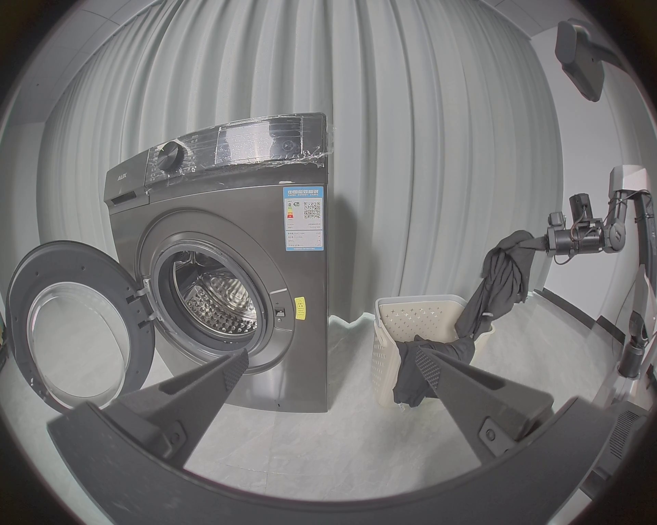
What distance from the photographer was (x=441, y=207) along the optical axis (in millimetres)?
879

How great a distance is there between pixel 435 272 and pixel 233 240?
1.081m

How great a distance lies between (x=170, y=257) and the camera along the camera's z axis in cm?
34.4

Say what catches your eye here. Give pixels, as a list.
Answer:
- swung-out round door (75, 325)

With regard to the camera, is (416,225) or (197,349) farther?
(416,225)

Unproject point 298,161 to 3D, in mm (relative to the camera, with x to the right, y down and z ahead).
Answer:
(-46, -159, 255)

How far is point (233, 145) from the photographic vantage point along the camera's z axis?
0.808 ft

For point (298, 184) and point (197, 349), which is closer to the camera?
point (298, 184)

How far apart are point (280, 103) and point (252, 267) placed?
2.631ft

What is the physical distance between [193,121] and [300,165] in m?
0.892

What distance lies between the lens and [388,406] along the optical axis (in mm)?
526

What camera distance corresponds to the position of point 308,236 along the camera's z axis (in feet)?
1.006

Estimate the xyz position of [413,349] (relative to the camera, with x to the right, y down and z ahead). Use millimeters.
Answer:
(211, 217, 387)

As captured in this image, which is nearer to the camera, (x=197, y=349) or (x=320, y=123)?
(x=320, y=123)

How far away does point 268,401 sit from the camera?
1.588 feet

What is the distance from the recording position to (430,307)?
0.650m

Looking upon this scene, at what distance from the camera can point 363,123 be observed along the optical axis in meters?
0.667

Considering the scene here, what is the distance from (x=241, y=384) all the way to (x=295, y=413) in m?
0.236
